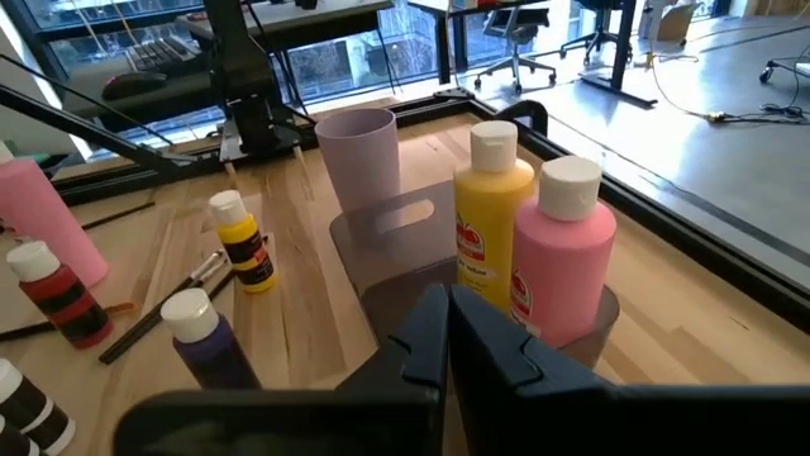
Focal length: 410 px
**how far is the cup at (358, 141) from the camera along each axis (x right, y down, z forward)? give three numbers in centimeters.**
(-4.8, -7.5, 35.8)

